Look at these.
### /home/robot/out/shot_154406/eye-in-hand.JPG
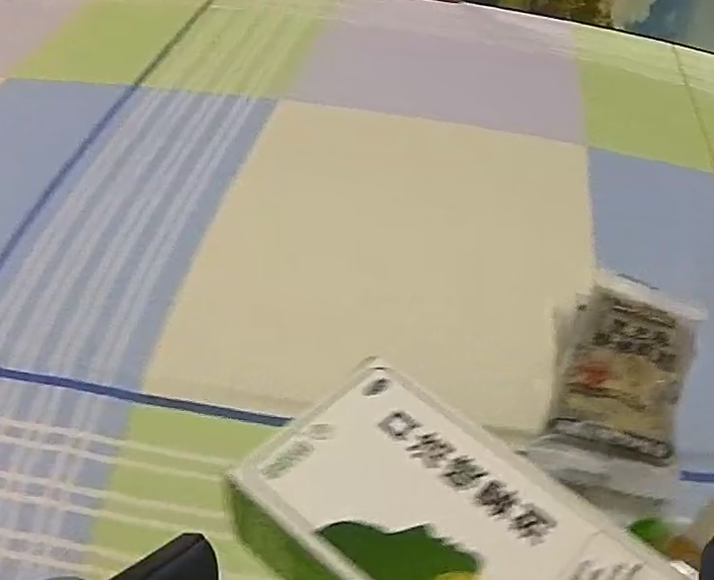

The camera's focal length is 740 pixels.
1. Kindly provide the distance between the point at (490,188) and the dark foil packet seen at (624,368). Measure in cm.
approx. 11.8 centimeters
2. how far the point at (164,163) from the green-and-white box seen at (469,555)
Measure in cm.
approx. 21.1 centimeters
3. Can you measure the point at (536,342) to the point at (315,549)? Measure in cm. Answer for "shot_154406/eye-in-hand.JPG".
approx. 12.0 centimeters
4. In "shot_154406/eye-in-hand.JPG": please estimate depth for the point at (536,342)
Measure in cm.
approx. 24.5 centimeters
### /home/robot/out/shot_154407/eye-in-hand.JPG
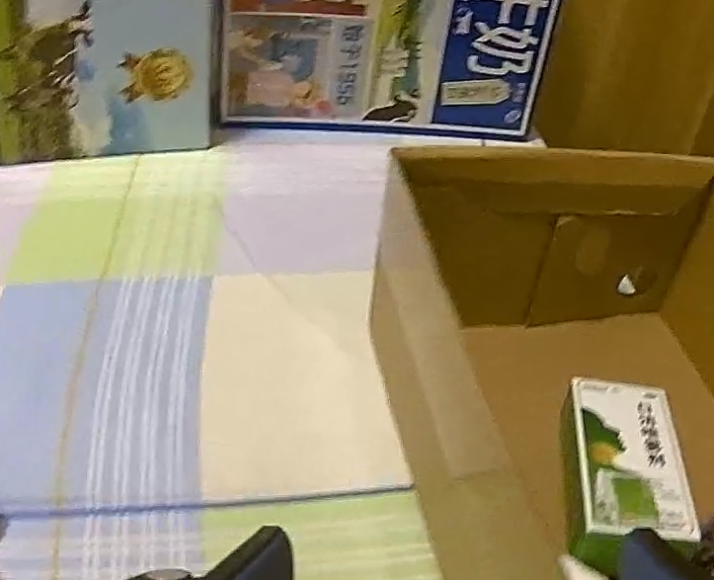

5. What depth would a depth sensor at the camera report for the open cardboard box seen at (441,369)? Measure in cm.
approx. 29.9 centimeters
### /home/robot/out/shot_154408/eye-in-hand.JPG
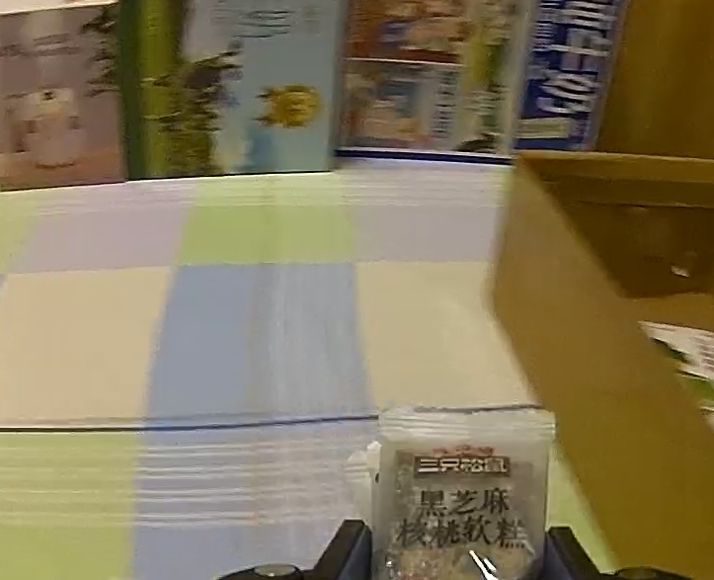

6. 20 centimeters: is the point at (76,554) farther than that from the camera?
yes
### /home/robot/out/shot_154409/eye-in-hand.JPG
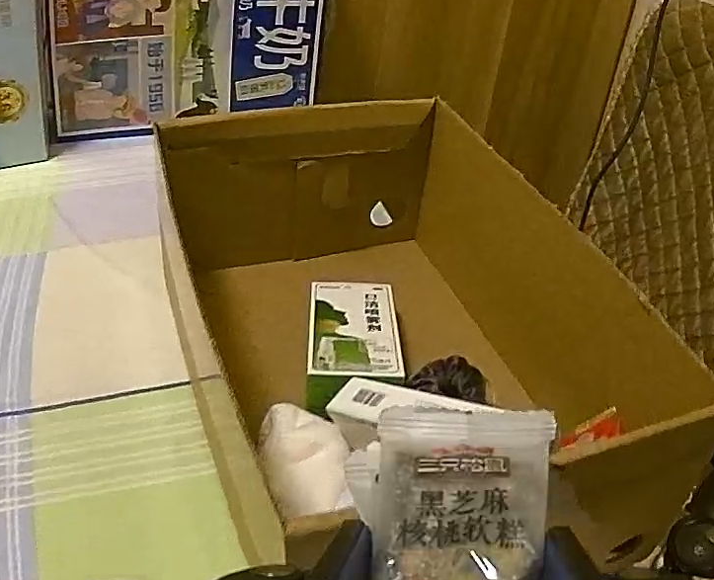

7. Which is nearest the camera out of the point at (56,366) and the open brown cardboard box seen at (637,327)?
the open brown cardboard box seen at (637,327)
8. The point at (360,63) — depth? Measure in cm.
approx. 87.8 centimeters
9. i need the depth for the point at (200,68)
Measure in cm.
approx. 71.9 centimeters
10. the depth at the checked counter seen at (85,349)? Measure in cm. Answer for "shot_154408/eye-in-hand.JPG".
approx. 50.0 centimeters
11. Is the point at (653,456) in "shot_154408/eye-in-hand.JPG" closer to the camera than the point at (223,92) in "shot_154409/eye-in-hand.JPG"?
yes
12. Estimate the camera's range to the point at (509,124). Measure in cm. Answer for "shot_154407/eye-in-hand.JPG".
approx. 65.3 centimeters
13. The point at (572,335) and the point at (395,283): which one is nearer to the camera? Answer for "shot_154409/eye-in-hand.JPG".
the point at (572,335)
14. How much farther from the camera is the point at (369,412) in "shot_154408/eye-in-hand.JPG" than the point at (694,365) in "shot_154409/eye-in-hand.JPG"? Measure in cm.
14.1 centimeters
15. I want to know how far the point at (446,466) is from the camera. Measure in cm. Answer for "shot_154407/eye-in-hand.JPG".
approx. 30.3 centimeters
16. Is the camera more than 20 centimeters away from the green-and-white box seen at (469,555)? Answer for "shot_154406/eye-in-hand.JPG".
no
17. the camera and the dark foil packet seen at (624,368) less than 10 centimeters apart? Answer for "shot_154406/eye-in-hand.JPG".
no
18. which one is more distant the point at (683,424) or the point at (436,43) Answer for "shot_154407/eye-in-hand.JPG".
the point at (436,43)
